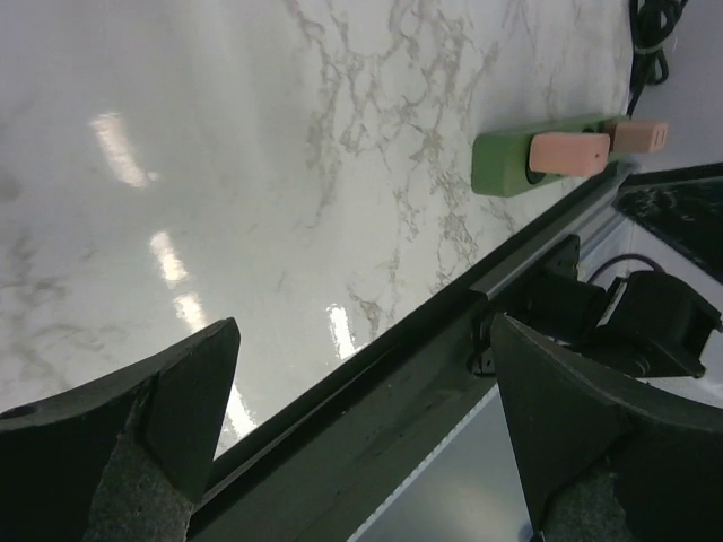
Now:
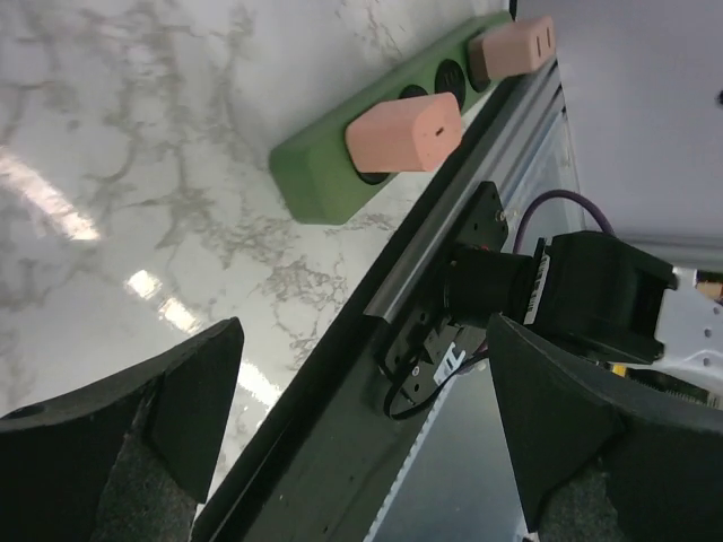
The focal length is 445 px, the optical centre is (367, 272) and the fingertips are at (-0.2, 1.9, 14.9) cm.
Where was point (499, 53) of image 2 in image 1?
[628, 134]
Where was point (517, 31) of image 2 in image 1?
[644, 124]
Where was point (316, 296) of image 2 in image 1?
[461, 248]
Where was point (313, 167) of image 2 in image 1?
[508, 151]
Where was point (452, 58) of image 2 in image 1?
[592, 128]
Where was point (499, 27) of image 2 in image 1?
[624, 121]
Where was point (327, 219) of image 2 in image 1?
[500, 189]
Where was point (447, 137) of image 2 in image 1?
[599, 161]
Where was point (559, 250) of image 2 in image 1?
[635, 281]
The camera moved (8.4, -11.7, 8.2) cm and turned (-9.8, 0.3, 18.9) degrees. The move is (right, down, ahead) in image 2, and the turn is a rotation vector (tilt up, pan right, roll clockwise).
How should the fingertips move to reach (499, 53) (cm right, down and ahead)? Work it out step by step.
Same point in image 1: (628, 134)
Lens distortion: small
Corrected for the turn = (628, 134) rotated by (9.8, -0.3, -18.9) degrees = (571, -40)
Parallax in y = -40 − 53 = -93 px
Pixels from centre = -40 − 272 = -312 px
Depth = (focal length × move down − pixels from centre × move ahead) / parallax = (445 × (-11.7) − (-312) × 8.2) / (-93) = (-5206.5 − (-2558.4)) / (-93) = -2648.1 / (-93) = 28.5 cm
Right of the camera ≈ 8.6 cm
Down from the camera ≈ -14.2 cm
From the fingertips = (right, down, depth) − fingertips = (8.6, -14.2, 28.5) − (-0.2, 1.9, 14.9) = (8.8, -16.1, 13.6) cm
Between the fingers? no
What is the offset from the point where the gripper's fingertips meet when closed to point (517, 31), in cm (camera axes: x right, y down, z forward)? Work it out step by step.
Same point in image 1: (644, 124)
Lens distortion: small
Corrected for the turn = (644, 124) rotated by (9.8, -0.3, -18.9) degrees = (585, -57)
Parallax in y = -57 − 31 = -88 px
Pixels from centre = -57 − 272 = -329 px
Depth = (focal length × move down − pixels from centre × move ahead) / parallax = (445 × (-11.7) − (-329) × 8.2) / (-88) = (-5206.5 − (-2697.8)) / (-88) = -2508.7 / (-88) = 28.5 cm
Right of the camera ≈ 9.8 cm
Down from the camera ≈ -15.7 cm
From the fingertips = (right, down, depth) − fingertips = (9.8, -15.7, 28.5) − (-0.2, 1.9, 14.9) = (10.0, -17.6, 13.6) cm
Between the fingers? no
